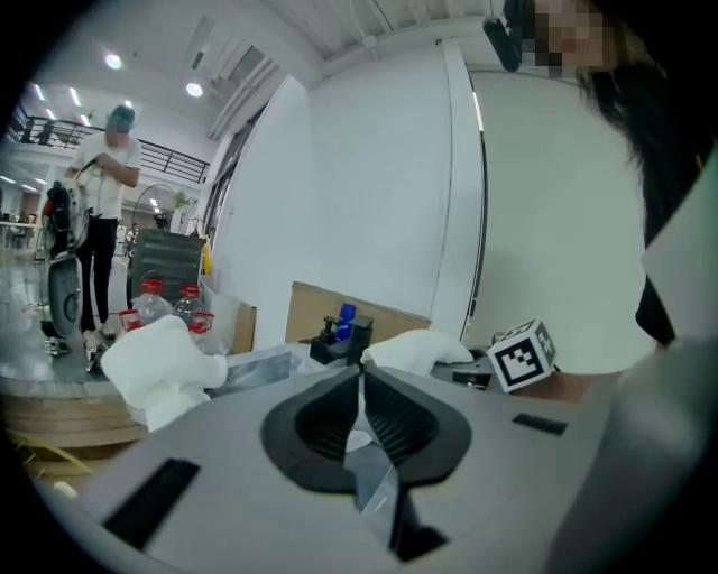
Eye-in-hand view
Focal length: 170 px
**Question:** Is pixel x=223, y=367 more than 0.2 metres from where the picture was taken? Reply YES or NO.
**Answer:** YES.

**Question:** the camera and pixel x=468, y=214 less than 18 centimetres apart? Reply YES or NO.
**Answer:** NO.

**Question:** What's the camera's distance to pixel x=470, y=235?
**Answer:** The camera is separated from pixel x=470, y=235 by 38 centimetres.

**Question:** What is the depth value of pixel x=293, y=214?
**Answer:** In this image, the depth of pixel x=293, y=214 is roughly 81 centimetres.

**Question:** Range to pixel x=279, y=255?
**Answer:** In camera coordinates, pixel x=279, y=255 has a depth of 84 centimetres.

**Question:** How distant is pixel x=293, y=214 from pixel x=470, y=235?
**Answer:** Measured point to point, pixel x=470, y=235 and pixel x=293, y=214 are 80 centimetres apart.

